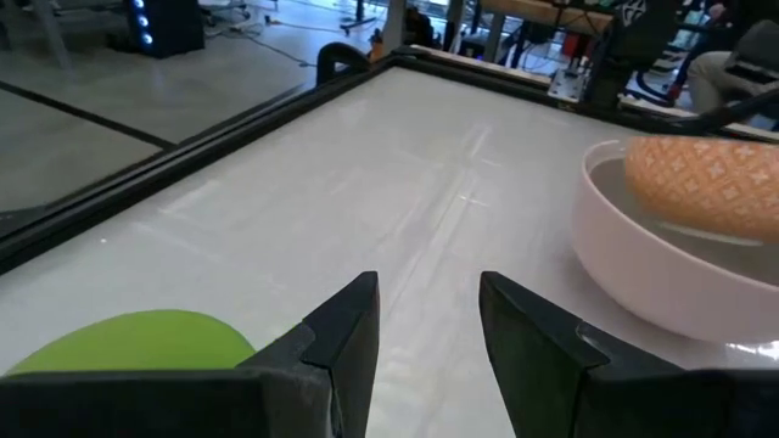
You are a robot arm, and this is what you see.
How far across, left or right, is the large pinkish-cream bowl located at <696, 284> from the jaws? Answer in centimetres. Tell me briefly. Answer: Roughly 17.5 cm right for the large pinkish-cream bowl located at <696, 284>.
What's the forward offset of the large pinkish-cream bowl located at <696, 284> from the fingertips along the tool axis? Answer in centimetres. Tell me briefly. Answer: Roughly 11.5 cm ahead of the tips.
